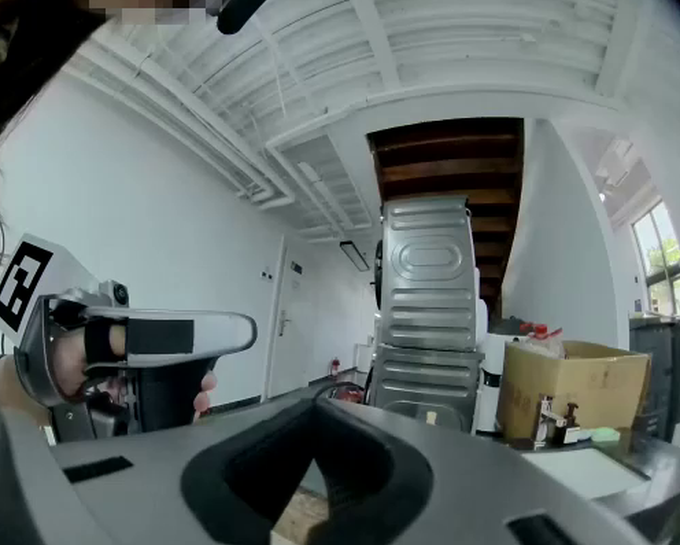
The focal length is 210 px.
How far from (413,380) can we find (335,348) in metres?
3.01

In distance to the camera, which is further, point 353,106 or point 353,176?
point 353,176

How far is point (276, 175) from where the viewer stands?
184.1 centimetres

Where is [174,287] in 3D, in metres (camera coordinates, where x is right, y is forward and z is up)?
(-1.264, 1.306, -0.088)

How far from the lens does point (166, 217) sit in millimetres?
1271

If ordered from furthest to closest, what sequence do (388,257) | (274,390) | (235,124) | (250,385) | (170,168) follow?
(274,390) > (250,385) > (235,124) > (170,168) > (388,257)

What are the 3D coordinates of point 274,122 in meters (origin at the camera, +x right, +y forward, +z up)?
(-0.524, 1.544, 1.295)

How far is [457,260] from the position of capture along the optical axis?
3.244 ft

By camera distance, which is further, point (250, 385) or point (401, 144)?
point (250, 385)

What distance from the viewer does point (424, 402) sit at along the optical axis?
83.6cm

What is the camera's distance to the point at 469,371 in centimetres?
81.4

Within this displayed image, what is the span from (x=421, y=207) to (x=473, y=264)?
41.7cm

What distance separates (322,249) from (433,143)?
2397 millimetres

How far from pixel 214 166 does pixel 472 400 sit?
2425mm

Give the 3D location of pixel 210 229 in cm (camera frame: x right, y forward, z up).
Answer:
(-114.5, 164.4, 40.5)

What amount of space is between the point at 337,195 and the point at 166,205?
187.0 centimetres

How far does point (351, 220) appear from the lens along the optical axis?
9.446ft

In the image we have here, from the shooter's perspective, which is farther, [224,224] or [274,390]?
[274,390]

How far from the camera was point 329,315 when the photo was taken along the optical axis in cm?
361.2

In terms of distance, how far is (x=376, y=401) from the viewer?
91.2 cm

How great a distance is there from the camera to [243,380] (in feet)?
5.89

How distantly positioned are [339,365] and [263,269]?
2622 millimetres

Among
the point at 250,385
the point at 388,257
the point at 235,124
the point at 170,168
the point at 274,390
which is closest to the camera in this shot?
the point at 388,257
